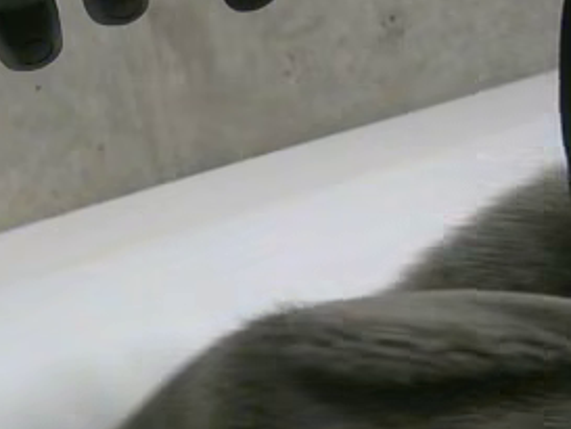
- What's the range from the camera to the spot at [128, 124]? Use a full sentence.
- Judging by eye, the spot at [128, 124] is 606 millimeters from the camera.
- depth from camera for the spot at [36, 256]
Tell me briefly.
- The spot at [36, 256] is at a depth of 479 millimeters.
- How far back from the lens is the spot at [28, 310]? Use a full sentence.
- The spot at [28, 310] has a depth from the camera of 379 millimeters.
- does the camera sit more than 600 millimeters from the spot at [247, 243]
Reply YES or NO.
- NO
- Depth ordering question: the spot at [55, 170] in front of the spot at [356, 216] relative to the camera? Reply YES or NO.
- NO
